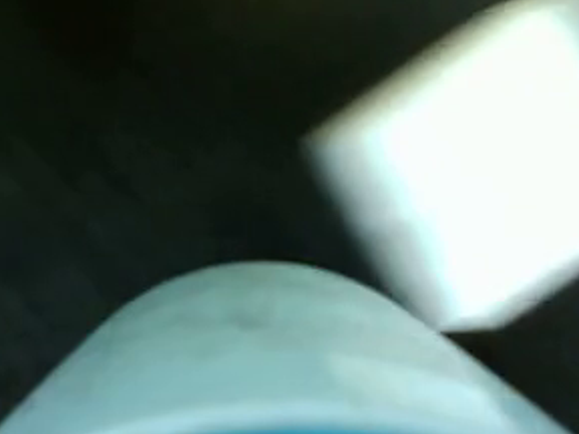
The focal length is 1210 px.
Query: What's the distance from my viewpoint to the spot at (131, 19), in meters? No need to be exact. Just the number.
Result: 0.20
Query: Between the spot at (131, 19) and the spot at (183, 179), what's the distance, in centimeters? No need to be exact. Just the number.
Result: 3
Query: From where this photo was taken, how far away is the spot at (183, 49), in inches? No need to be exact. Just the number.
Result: 8
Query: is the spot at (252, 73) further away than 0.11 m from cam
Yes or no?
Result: Yes
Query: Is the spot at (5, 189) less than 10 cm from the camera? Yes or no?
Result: No
